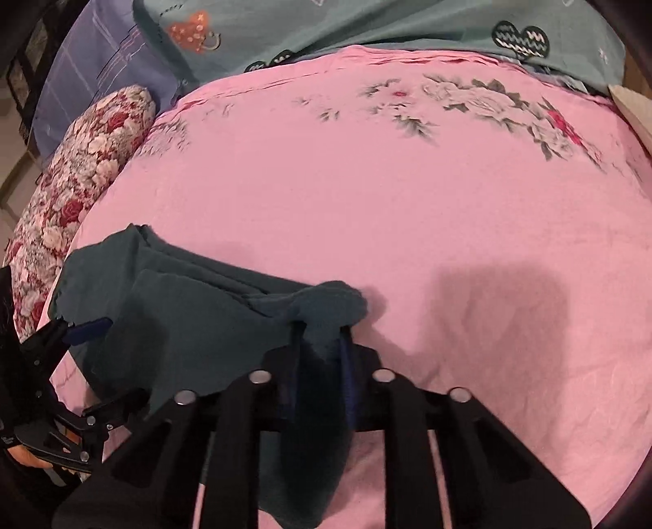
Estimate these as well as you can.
Query: whats closer to the camera the spot at <265, 410> or the spot at <430, 71>
Reply in plain English.
Result: The spot at <265, 410> is closer to the camera.
Query: How far off is the spot at <265, 263> from whoever took this picture? (in inches) Reply in plain English.
Result: Close to 6.9 inches.
Query: Depth-wise, which is further back, the spot at <355, 151> or the spot at <355, 414>? Reply in plain English.
Result: It's the spot at <355, 151>.
Query: The spot at <265, 410> from the spot at <355, 151>, distance? (in inches) Reply in plain English.
Result: Just about 8.7 inches.
Query: How far does the spot at <463, 166> lie from the point of view of this shot? (in inches) Reply in plain English.
Result: The spot at <463, 166> sits about 7.0 inches away.
Query: Any idea how far the spot at <532, 215> is from the spot at <430, 71>? (in inches) Reply in plain English.
Result: approx 12.1 inches
